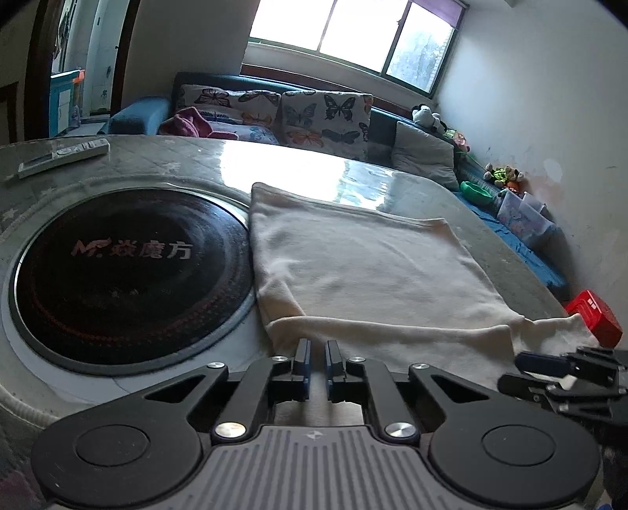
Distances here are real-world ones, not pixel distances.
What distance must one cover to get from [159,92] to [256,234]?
184.4 centimetres

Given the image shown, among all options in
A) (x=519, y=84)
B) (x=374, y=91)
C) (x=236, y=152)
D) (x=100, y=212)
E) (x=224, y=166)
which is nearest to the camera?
(x=100, y=212)

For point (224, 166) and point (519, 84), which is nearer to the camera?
point (224, 166)

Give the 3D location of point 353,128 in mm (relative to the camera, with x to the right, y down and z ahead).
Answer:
(250, -986, 1756)

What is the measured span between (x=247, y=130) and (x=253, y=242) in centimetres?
140.6

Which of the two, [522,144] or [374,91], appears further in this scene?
[374,91]

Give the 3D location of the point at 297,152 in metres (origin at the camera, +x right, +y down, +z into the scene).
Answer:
(-0.035, -0.232, 0.513)

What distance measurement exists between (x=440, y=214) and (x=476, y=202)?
1.752m

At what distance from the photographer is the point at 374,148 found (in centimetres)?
197.8

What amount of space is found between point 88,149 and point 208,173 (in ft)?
0.660

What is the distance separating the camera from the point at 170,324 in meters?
0.172

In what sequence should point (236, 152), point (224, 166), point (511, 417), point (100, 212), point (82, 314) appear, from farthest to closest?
point (236, 152) → point (224, 166) → point (100, 212) → point (82, 314) → point (511, 417)

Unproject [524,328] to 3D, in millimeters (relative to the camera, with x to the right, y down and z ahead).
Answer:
(228, 58, 256)

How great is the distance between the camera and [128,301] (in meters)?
0.172

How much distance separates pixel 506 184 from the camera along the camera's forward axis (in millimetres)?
1867

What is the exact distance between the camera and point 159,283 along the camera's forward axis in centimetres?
19.5

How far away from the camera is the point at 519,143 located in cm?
177.5

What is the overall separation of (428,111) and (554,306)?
7.258ft

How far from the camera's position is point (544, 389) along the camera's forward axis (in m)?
0.150

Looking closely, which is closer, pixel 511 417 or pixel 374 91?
pixel 511 417

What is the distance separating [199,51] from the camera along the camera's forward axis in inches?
51.46

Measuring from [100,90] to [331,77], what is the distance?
9.612 ft

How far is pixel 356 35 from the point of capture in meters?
2.035
